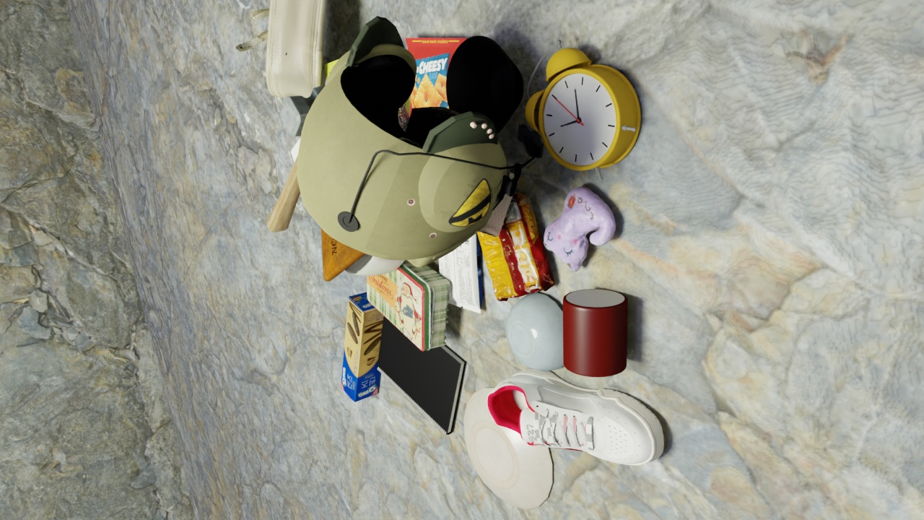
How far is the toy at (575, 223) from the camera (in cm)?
78.1
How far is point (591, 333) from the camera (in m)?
0.749
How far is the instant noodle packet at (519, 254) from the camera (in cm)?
87.2
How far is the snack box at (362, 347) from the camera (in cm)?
121.5
